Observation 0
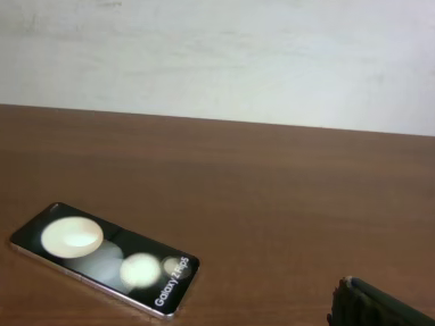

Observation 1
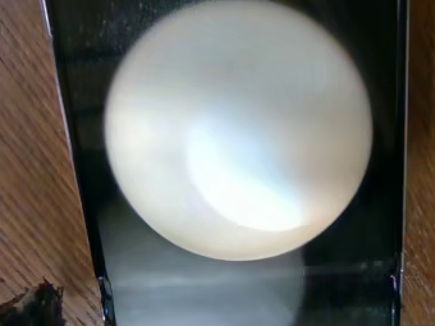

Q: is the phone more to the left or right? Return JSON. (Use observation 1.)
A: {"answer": "right"}
